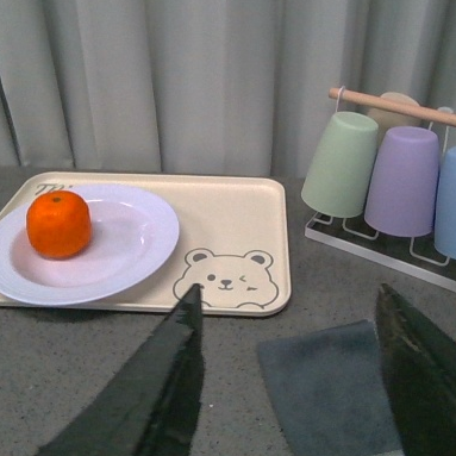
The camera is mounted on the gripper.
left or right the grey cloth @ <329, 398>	right
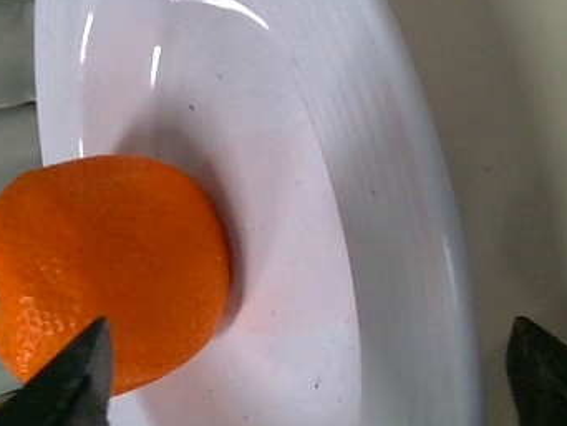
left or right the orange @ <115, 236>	left
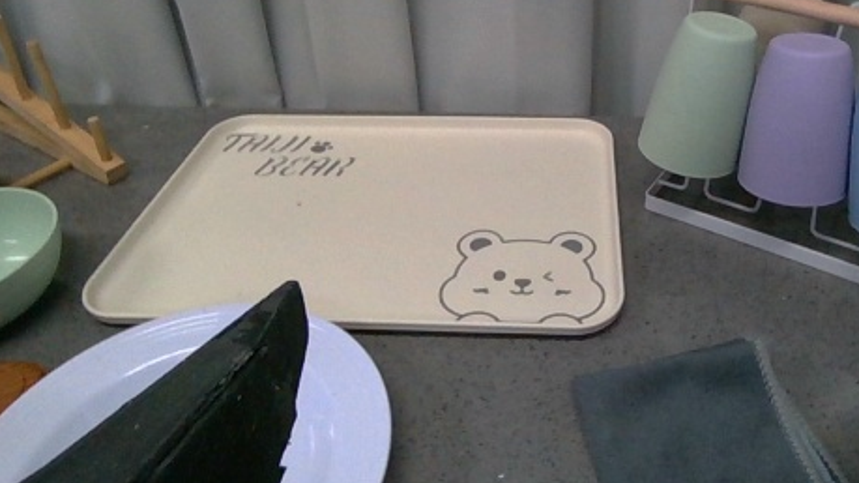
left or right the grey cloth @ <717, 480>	right
